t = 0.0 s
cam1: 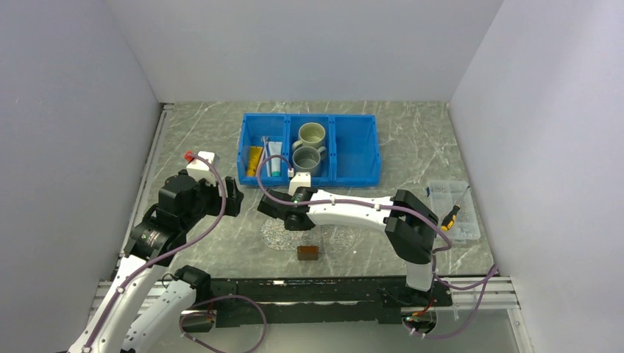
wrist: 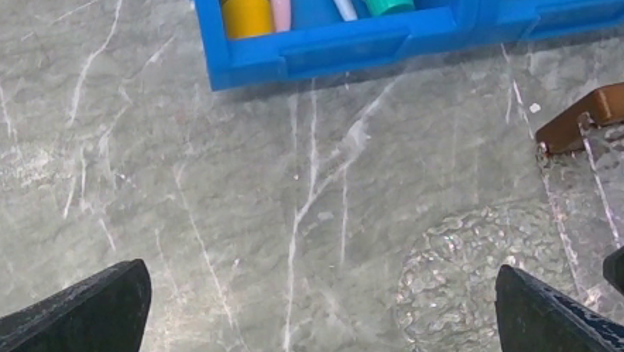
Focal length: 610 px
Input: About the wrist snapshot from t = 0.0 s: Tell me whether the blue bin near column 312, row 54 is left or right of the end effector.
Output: Left.
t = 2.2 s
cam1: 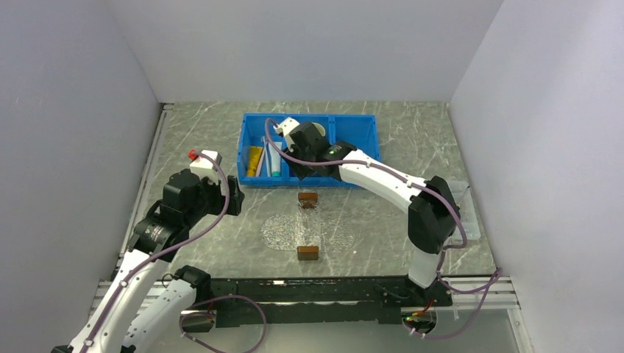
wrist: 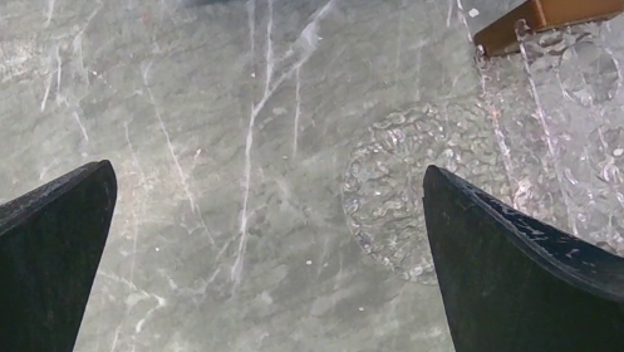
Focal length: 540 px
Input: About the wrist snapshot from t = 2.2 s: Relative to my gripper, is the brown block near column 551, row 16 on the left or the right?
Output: Right.
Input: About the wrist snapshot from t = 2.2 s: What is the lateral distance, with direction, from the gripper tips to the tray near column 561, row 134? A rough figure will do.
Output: Right: 20 cm.
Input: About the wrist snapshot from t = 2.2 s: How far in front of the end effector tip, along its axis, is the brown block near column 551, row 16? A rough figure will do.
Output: About 16 cm.
